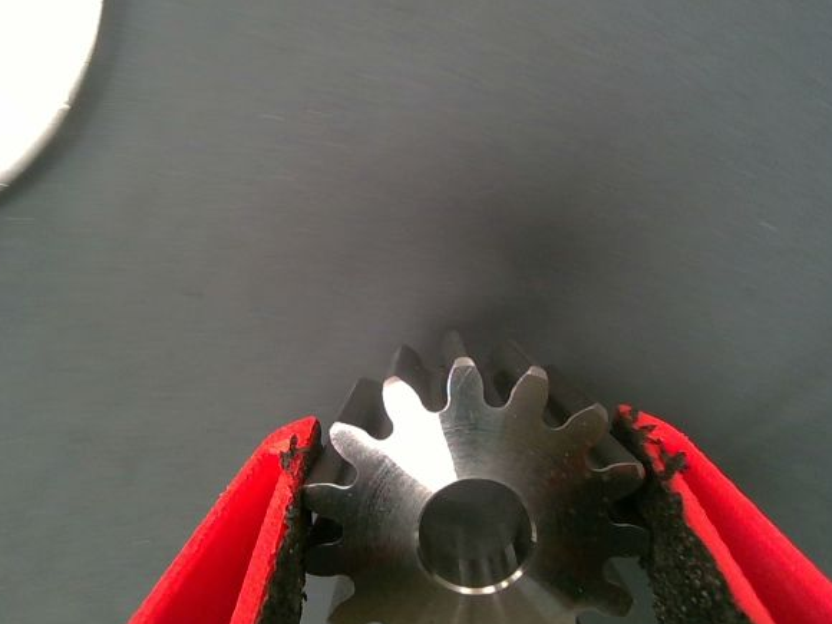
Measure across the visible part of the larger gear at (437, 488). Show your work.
Real size ~ 4.6 cm
Opposite edges: (304, 488), (634, 488)
Size in the image = 634 - 304 = 330 px
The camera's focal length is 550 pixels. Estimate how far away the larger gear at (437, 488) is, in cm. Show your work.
Distance = focal length * real size / size in the image = 550 * 4.6 / 330 = 7.7 cm
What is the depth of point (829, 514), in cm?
17.8
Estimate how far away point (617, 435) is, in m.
0.088
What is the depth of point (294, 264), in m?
0.154
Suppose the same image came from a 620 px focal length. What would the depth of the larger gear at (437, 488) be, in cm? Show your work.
Distance = focal length * real size / size in the image = 620 * 4.6 / 330 = 8.6 cm
